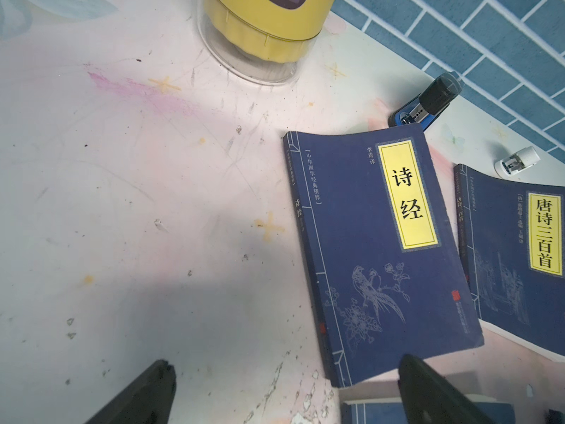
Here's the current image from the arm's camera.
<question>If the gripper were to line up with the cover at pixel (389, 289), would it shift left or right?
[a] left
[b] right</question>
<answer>b</answer>
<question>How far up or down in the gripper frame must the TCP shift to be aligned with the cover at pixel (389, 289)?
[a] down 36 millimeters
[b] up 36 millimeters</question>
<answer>a</answer>
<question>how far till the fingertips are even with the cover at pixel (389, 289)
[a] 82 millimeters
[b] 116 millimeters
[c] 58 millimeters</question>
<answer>a</answer>
